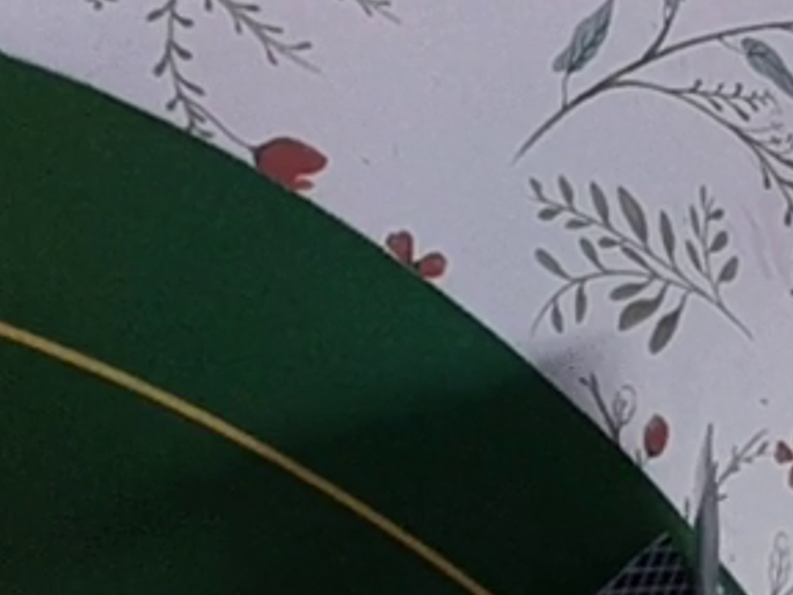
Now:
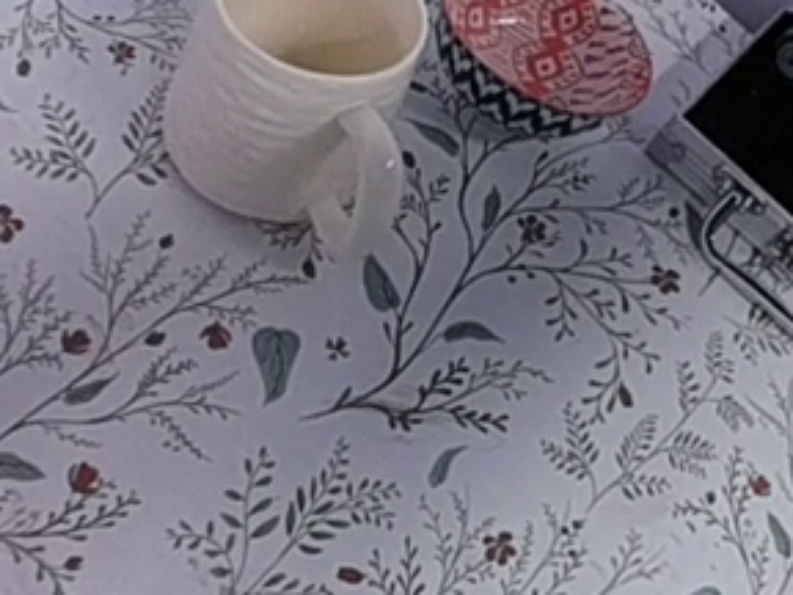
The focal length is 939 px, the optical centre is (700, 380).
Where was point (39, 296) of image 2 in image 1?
out of view
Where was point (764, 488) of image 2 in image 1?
out of view
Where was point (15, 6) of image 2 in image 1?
out of view
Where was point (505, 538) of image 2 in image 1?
out of view
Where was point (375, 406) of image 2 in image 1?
out of view
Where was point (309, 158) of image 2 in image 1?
out of view
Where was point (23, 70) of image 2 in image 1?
out of view
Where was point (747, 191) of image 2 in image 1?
out of view
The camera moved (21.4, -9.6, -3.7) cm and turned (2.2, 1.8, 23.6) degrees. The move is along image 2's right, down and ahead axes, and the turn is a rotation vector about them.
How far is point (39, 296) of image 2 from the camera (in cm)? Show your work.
Match in image 1: out of view, so can't triangulate
Depth ~ 28.7 cm
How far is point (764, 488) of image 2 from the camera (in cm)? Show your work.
Match in image 1: out of view, so can't triangulate
Depth ~ 45.0 cm
